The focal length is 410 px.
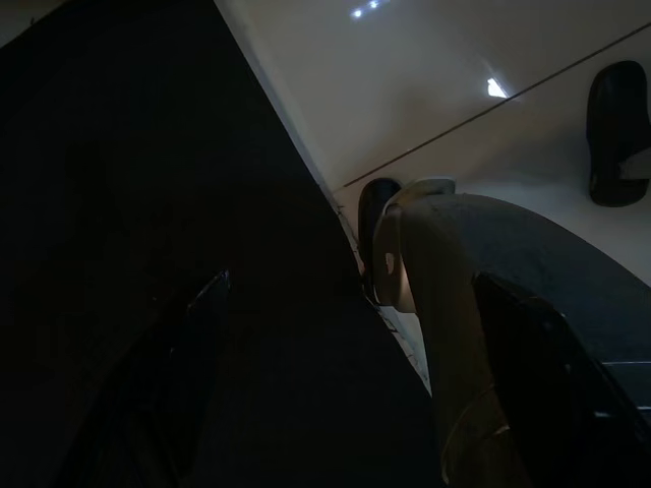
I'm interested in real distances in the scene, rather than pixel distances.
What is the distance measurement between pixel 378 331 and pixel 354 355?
0.05m

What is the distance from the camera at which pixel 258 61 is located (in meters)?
0.58

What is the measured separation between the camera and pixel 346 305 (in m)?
0.60

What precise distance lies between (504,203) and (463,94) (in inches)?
15.94

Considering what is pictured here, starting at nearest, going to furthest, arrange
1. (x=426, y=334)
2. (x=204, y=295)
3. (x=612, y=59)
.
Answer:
(x=204, y=295) → (x=426, y=334) → (x=612, y=59)

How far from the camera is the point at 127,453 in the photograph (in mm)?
64

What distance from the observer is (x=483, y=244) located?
15.5 cm

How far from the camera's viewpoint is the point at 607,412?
0.208 ft

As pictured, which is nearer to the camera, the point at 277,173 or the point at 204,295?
the point at 204,295

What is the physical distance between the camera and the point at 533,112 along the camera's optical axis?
0.55m

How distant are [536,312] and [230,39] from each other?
561 mm

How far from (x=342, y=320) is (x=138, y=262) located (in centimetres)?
31.5

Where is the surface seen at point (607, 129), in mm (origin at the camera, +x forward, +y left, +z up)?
(521, -366, 150)

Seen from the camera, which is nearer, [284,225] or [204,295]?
[204,295]

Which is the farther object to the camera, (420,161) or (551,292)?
(420,161)

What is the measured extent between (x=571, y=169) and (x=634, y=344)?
0.55m

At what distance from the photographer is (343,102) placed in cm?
58.0

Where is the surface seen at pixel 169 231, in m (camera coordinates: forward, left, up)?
(0.595, 0.228, 0.021)

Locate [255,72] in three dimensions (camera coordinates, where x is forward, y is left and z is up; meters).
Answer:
(0.565, 0.096, 0.241)

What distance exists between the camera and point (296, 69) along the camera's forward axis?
1.891ft

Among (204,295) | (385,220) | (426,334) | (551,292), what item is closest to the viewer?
(204,295)

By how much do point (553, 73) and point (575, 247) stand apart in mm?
498

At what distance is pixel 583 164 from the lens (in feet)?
1.85
